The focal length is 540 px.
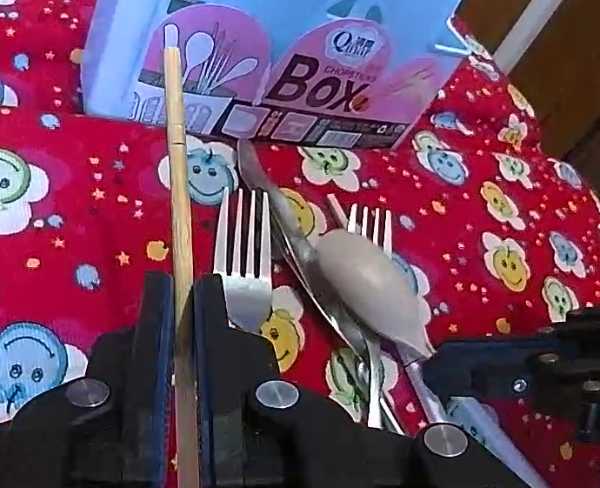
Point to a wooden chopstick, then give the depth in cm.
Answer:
(176, 162), 13.8 cm

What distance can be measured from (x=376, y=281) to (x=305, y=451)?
0.475 feet

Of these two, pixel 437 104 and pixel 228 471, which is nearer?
pixel 228 471

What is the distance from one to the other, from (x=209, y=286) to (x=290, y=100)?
14.6 centimetres

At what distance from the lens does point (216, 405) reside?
8.4 centimetres

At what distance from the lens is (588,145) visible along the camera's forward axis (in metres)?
0.68

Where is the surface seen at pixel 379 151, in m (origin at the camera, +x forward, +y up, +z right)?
(0.297, 0.050, 0.045)

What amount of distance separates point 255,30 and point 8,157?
0.11m

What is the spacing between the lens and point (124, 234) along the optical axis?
190 mm

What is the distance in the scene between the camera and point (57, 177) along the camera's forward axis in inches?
7.41

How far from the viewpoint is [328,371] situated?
200mm

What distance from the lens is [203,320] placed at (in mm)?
103

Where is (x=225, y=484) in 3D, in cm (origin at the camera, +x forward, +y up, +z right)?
(7.2, -3.5, -0.9)

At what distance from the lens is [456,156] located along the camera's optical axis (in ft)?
1.08

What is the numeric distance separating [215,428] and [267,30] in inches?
6.50

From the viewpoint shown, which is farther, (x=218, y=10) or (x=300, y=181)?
(x=300, y=181)

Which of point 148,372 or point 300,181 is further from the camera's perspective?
point 300,181

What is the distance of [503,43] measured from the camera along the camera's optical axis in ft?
5.02
